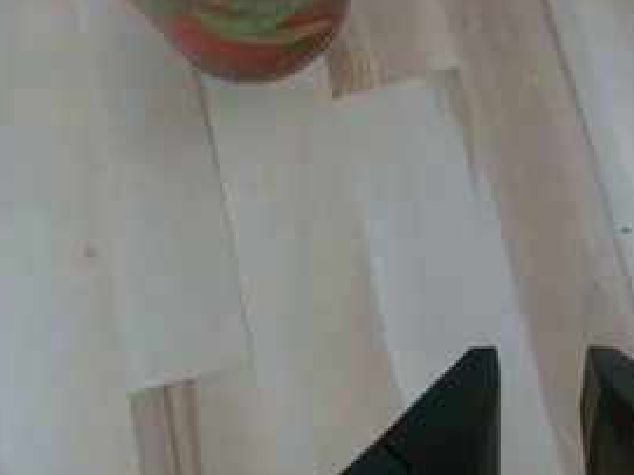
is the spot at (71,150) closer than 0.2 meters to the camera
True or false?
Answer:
false
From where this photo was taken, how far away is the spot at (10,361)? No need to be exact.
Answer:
0.28 meters
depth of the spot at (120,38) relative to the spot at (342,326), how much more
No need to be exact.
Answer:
0.05 meters
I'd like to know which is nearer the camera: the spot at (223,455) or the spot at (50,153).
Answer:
the spot at (223,455)
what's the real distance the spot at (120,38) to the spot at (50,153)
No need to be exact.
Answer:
0.05 meters
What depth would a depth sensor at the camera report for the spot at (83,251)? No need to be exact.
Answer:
0.28 meters
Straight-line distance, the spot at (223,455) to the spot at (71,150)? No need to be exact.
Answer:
0.12 meters
